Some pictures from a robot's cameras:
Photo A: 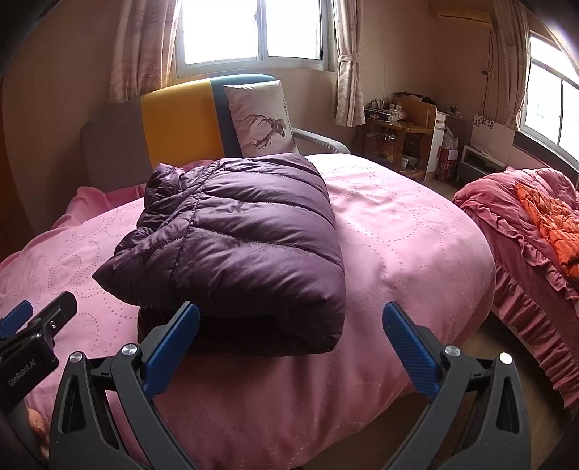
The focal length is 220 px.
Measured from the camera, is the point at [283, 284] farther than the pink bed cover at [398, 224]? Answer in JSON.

{"result": false}

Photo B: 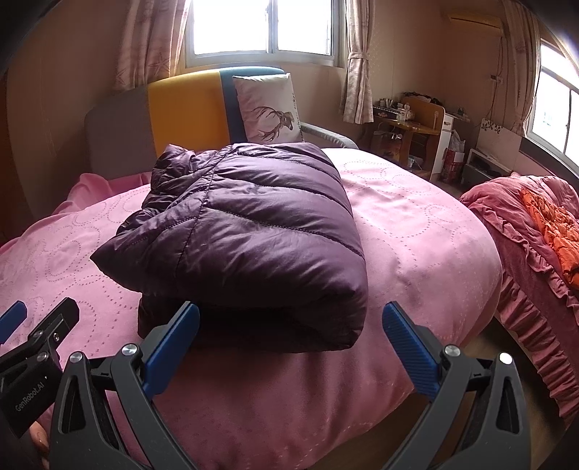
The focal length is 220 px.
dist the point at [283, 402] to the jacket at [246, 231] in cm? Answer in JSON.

{"result_cm": 14.5}

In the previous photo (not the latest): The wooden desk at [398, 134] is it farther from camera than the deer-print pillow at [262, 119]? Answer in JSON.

{"result": true}

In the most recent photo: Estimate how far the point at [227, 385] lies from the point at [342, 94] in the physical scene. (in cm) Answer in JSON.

{"result_cm": 190.2}

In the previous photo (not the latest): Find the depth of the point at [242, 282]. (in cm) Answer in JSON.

{"result_cm": 14.7}

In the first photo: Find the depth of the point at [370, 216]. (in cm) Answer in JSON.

{"result_cm": 37.9}

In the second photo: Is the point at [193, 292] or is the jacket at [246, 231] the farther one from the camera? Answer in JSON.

{"result": "jacket at [246, 231]"}

